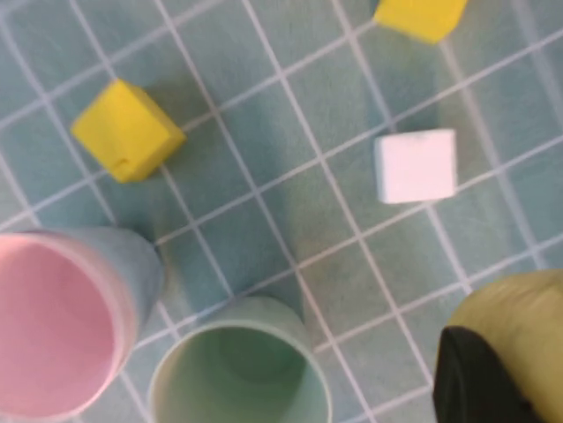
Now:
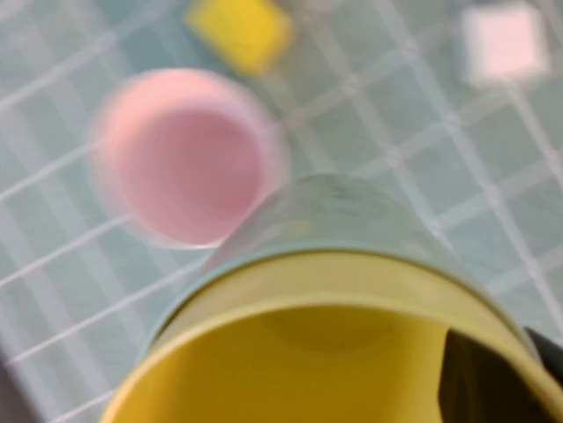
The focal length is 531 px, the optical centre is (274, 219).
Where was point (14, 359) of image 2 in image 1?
out of view
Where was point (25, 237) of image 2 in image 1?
out of view
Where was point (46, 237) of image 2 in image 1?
out of view
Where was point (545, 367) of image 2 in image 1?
on the gripper
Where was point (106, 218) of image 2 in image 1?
out of view
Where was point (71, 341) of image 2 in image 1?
out of view
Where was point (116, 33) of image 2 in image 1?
out of view
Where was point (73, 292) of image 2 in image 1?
out of view
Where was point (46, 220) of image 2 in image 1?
out of view
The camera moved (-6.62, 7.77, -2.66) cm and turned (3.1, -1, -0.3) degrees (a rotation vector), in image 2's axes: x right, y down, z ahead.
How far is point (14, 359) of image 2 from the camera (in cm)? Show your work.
Match in image 1: out of view, so can't triangulate
Depth by eye: about 35.0 cm
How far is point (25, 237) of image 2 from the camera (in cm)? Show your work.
Match in image 1: out of view, so can't triangulate
Depth by eye: about 34.3 cm
